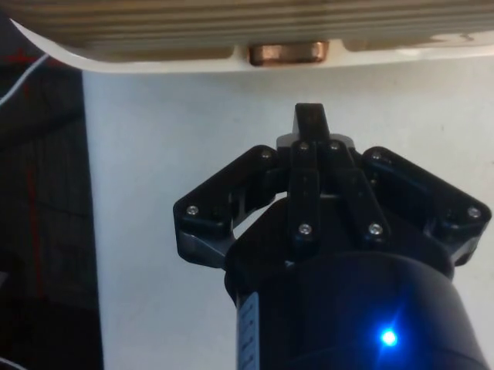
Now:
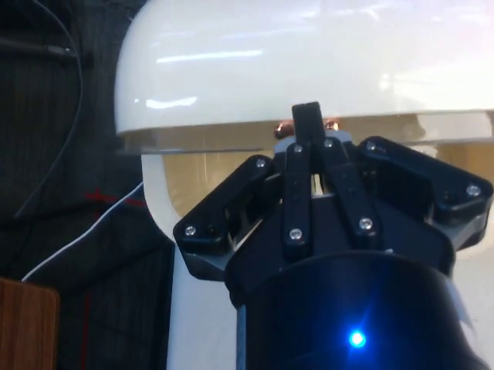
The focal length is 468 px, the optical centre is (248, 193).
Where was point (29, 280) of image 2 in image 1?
out of view
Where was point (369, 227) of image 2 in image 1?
moved
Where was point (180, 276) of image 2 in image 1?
[96, 126]
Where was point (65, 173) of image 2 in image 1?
out of view
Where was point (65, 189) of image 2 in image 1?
out of view
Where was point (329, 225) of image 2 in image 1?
moved
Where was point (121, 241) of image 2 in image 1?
[58, 111]
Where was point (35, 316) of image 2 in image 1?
out of view
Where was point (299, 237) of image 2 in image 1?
moved
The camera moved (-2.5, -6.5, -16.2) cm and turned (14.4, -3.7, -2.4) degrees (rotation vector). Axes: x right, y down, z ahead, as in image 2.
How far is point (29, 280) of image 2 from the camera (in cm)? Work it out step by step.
In image 1: out of view, so can't triangulate
Depth by eye ≈ 121.4 cm
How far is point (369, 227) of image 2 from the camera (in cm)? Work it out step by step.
In image 1: it moved, so can't triangulate
Depth by eye ≈ 14.0 cm
